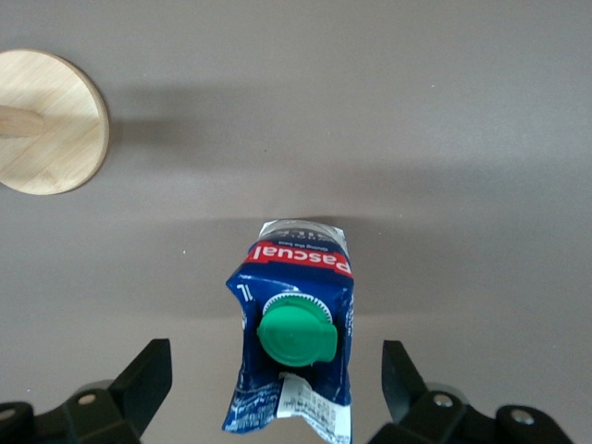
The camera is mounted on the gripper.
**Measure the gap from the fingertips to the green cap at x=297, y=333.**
The fingertips are 2 cm from the green cap at x=297, y=333.

